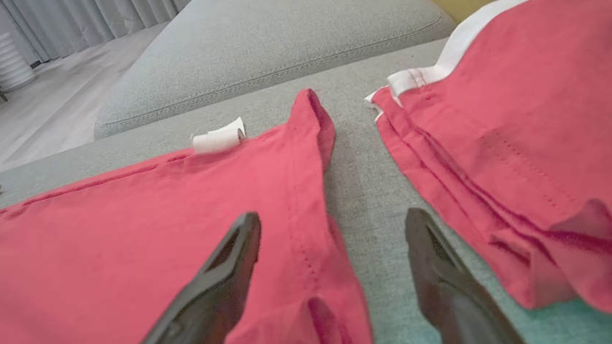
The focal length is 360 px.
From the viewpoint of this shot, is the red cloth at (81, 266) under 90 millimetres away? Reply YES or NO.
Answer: NO
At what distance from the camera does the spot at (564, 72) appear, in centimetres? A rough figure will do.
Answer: about 13 centimetres
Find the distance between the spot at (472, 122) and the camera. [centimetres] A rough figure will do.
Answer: about 14 centimetres
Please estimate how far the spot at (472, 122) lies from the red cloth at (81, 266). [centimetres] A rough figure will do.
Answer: about 18 centimetres
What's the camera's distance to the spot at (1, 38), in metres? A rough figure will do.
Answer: about 2.63 metres
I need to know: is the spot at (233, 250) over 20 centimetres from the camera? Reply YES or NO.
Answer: NO
